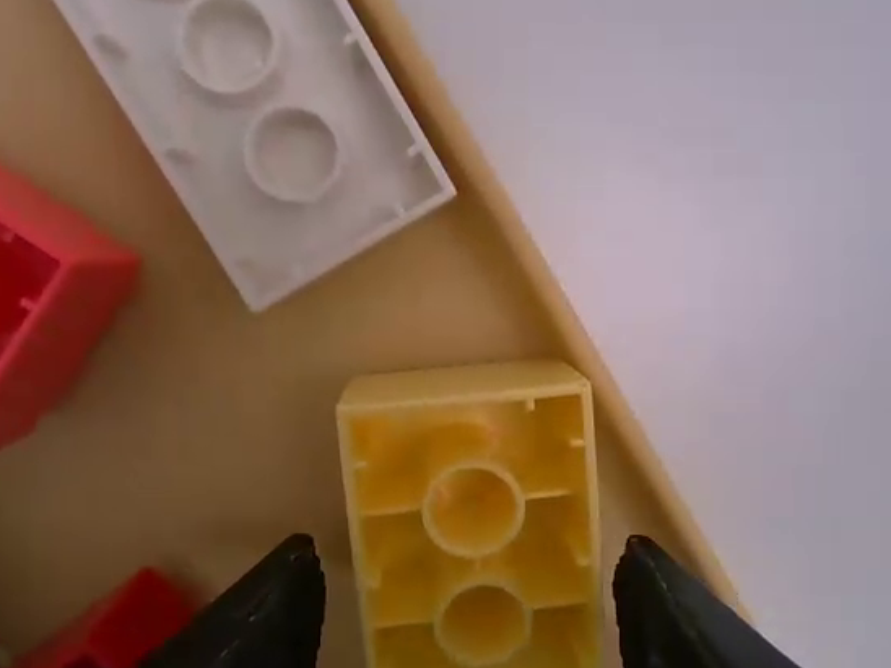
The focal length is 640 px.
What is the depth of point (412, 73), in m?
0.086
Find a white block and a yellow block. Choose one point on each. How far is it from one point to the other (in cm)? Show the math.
White block: at (238, 99), depth ≈ 8.4 cm
Yellow block: at (475, 514), depth ≈ 8.3 cm
Difference across the image ≈ 6.3 cm
Depth difference = 8.4 − 8.3 = 0.1 cm
Distance = √(difference across the image² + depth difference²) = √(6.3² + 0.1²) = 6.3 cm
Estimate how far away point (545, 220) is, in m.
0.102
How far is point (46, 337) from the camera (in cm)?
7.8
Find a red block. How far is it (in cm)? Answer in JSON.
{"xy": [12, 303], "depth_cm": 7.8}
